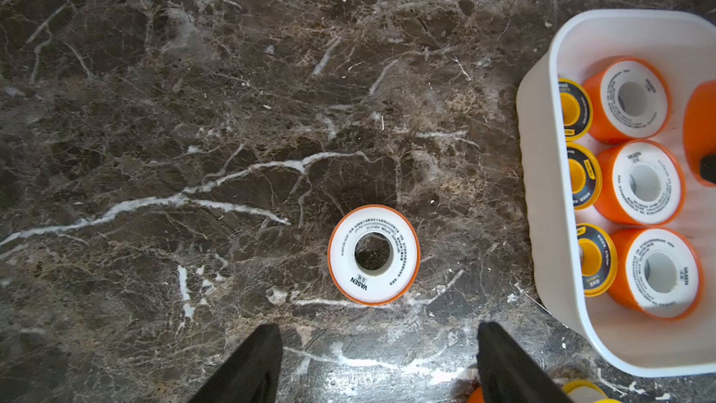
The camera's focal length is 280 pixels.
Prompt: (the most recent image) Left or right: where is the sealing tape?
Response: Right.

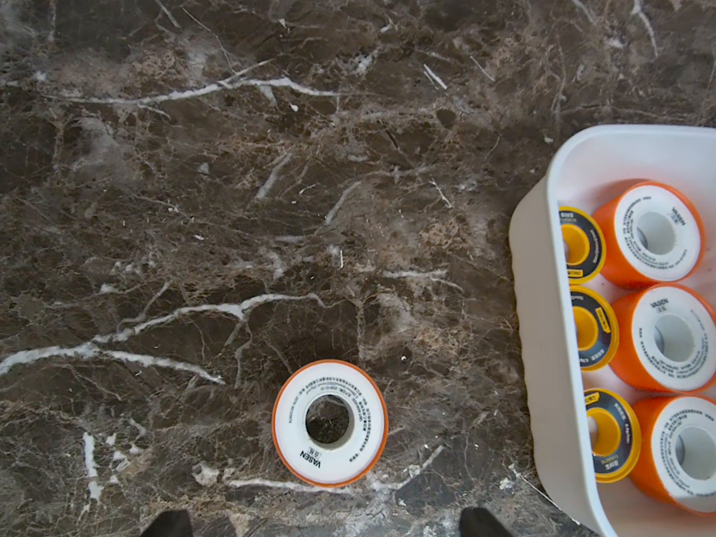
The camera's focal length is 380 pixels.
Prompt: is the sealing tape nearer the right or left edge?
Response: Right.

